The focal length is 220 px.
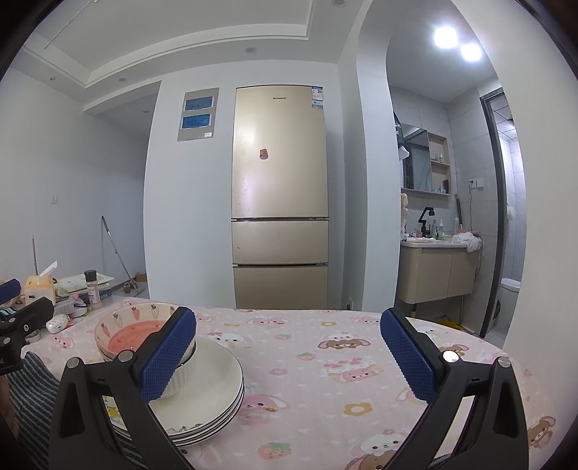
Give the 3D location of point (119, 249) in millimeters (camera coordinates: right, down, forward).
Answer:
(-2435, 77, 2509)

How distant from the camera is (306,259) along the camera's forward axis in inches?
46.08

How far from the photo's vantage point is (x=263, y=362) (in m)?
0.321

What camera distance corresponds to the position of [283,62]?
1501mm

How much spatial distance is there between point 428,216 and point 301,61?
176.2 cm

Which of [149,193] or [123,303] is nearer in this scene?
[123,303]

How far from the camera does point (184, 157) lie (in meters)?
1.560

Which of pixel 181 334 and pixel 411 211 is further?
pixel 411 211

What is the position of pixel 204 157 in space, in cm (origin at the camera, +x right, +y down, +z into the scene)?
(-66.8, -67.9, 157.1)

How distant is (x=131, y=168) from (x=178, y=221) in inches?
82.73

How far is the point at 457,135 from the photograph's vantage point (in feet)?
5.014

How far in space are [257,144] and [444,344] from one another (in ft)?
3.822

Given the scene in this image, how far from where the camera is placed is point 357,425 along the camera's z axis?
179 mm

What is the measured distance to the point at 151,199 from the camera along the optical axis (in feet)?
5.191

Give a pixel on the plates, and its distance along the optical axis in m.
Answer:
(213, 401), 0.208 m

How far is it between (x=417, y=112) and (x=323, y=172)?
1.437 meters

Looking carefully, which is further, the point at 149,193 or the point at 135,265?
the point at 135,265

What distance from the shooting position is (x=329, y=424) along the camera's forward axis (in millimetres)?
185
